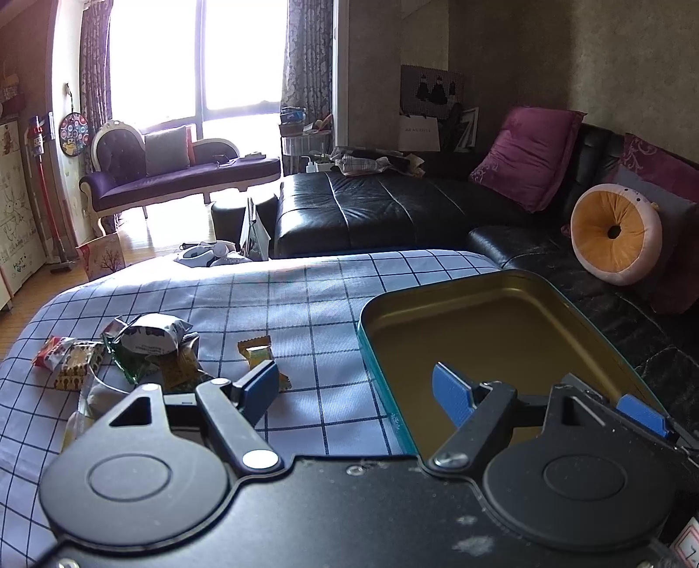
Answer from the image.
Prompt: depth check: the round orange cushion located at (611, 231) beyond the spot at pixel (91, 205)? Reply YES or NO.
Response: NO

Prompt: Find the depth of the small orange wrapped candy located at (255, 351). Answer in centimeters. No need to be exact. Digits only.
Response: 24

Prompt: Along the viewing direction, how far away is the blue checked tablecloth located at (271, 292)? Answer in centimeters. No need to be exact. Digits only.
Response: 33

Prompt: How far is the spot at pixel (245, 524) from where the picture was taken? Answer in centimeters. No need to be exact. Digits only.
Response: 4

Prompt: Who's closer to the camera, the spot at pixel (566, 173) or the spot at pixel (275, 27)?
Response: spot at pixel (566, 173)

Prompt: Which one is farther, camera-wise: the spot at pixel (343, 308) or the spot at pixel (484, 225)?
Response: spot at pixel (484, 225)

